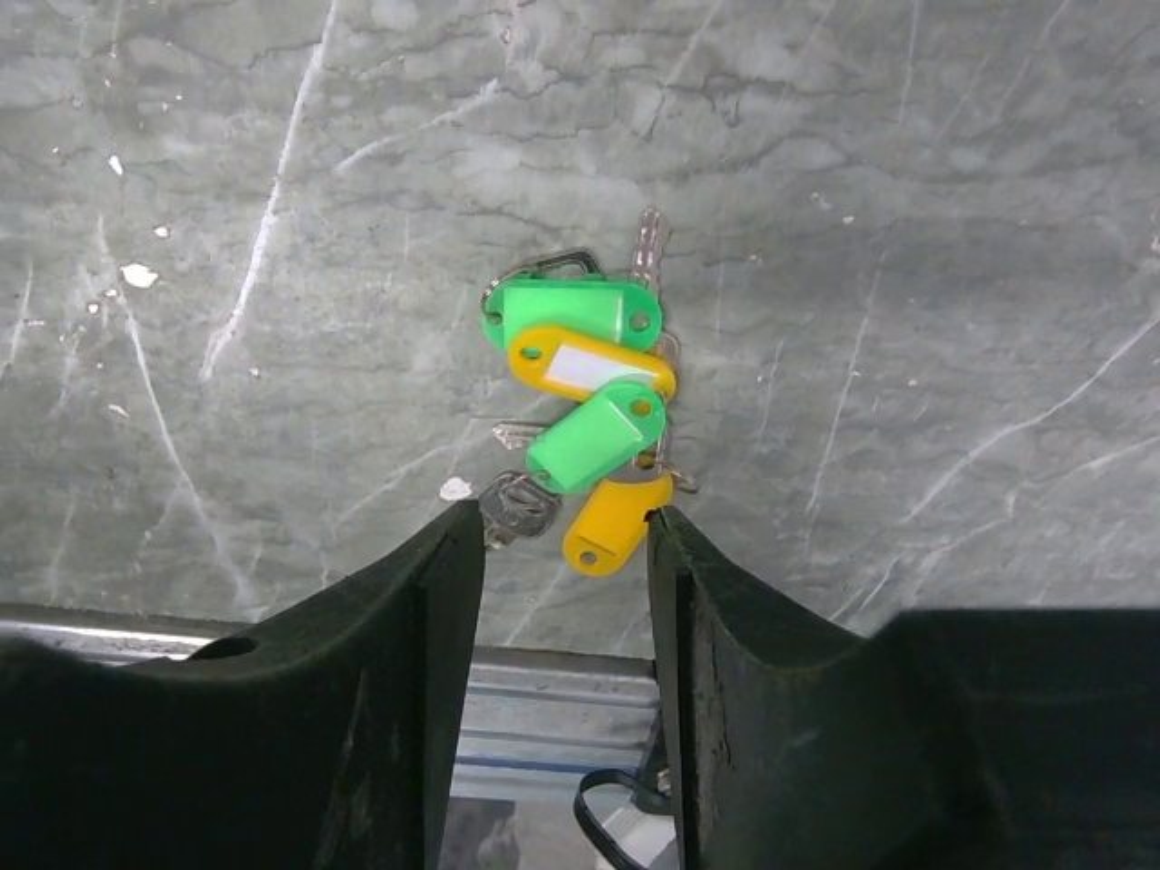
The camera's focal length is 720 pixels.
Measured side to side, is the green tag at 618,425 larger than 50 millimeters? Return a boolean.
False
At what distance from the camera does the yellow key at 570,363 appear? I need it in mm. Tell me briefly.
About 199 millimeters from the camera.
